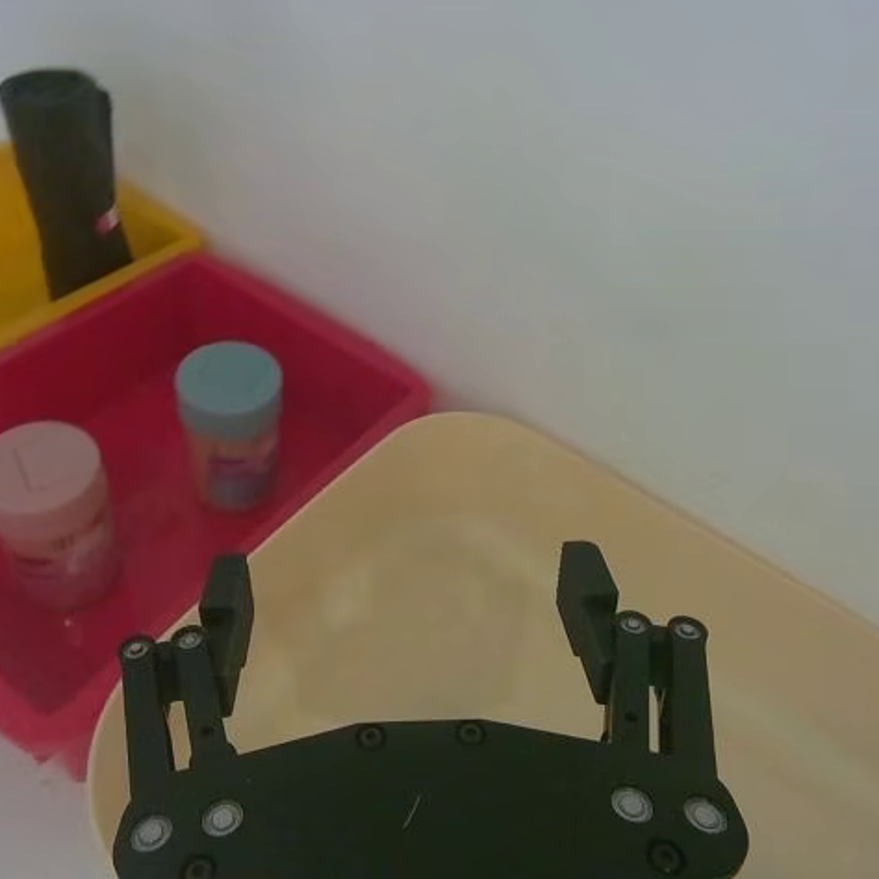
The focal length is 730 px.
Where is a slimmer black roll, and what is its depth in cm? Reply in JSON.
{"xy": [58, 110], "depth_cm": 34.4}
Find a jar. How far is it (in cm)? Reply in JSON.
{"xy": [41, 488], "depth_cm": 28.7}
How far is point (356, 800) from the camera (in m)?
0.107
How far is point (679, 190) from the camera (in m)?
0.263
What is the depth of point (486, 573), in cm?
37.6
